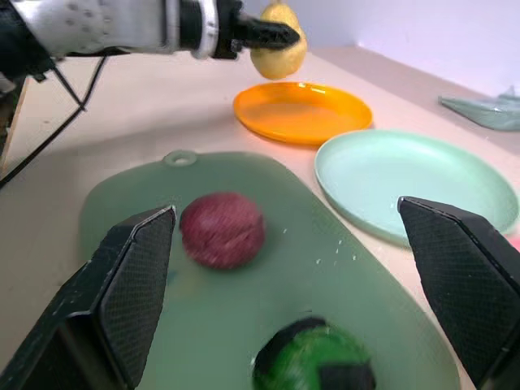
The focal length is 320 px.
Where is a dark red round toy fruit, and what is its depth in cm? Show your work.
Pixel: (223, 227)
Opposite edges: (181, 230), (264, 230)
Apparent size = 264 - 181 = 83 px
Real size ≈ 5.9 cm
Depth = focal length * real size / apparent size = 320 * 5.9 / 83 = 22.7 cm
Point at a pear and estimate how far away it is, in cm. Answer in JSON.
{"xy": [275, 64], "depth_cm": 37.5}
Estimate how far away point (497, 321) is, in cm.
6.1
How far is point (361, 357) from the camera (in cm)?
14.7
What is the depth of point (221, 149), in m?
0.383
